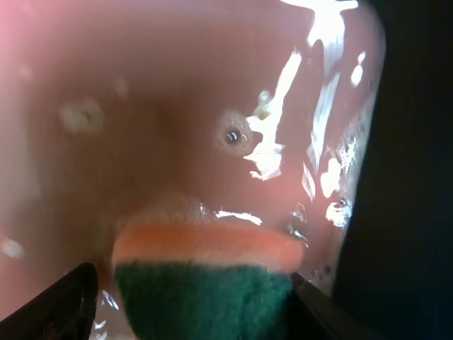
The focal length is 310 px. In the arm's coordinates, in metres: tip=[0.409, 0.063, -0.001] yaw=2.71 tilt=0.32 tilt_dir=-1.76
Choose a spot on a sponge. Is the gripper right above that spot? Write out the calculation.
Sponge: pixel (208, 247)
Spot straight below the gripper: (181, 279)
Gap right in the image: about 0.007 m
Gap up in the image: about 0.018 m
Image right, in the arm's axes = (cos(yaw), sin(yaw)) = (cos(2.71), sin(2.71)) = (-0.908, 0.418)
Image up, in the arm's axes = (-sin(yaw), cos(yaw)) = (-0.418, -0.908)
Move = gap right * image right + gap up * image up = 0.007 * (-0.908, 0.418) + 0.018 * (-0.418, -0.908) = (-0.014, -0.013) m
New position = tip + move = (0.409, 0.063) + (-0.014, -0.013) = (0.395, 0.050) m
Length of the move = sqrt((-0.014)^2 + (-0.013)^2) = 0.019 m
Lined up (within 0.02 m)? 0.019 < 0.02, so yes
